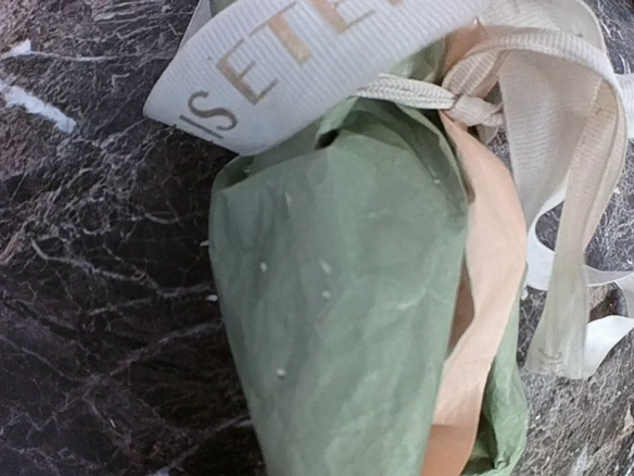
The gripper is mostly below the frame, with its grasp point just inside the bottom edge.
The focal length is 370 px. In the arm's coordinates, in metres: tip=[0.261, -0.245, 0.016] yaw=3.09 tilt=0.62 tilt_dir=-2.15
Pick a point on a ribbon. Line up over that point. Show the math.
Ribbon: pixel (304, 55)
Where the gripper would land: (326, 451)
Error right in the picture ≈ -0.022 m
Error up in the picture ≈ 0.077 m
Picture right, in the arm's axes = (cos(yaw), sin(yaw)) = (cos(3.09), sin(3.09)) = (-0.999, 0.052)
Picture up, in the arm's axes = (-sin(yaw), cos(yaw)) = (-0.052, -0.999)
Move = error right × picture right + error up × picture up = -0.022 × (-0.999, 0.052) + 0.077 × (-0.052, -0.999) = (0.018, -0.078) m
Target = tip + move = (0.261, -0.245) + (0.018, -0.078) = (0.279, -0.323) m
Length of the move = √(0.018² + (-0.078)²) = 0.080 m
Lined up to begin with (within 0.02 m)? 0.080 ≥ 0.02, so no
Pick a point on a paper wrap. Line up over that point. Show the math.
Paper wrap: pixel (335, 327)
Where the gripper would land: (326, 451)
Error right in the picture ≈ -0.017 m, after correcting for the viewing angle (in raw pixels, the point is right of the landing spot)
Error up in the picture ≈ 0.040 m
Picture right, in the arm's axes = (cos(yaw), sin(yaw)) = (cos(3.09), sin(3.09)) = (-0.999, 0.052)
Picture up, in the arm's axes = (-sin(yaw), cos(yaw)) = (-0.052, -0.999)
Move = error right × picture right + error up × picture up = -0.017 × (-0.999, 0.052) + 0.040 × (-0.052, -0.999) = (0.015, -0.041) m
Target = tip + move = (0.261, -0.245) + (0.015, -0.041) = (0.276, -0.286) m
Length of the move = √(0.015² + (-0.041)²) = 0.044 m
Lined up to begin with (within 0.02 m)? 0.044 ≥ 0.02, so no
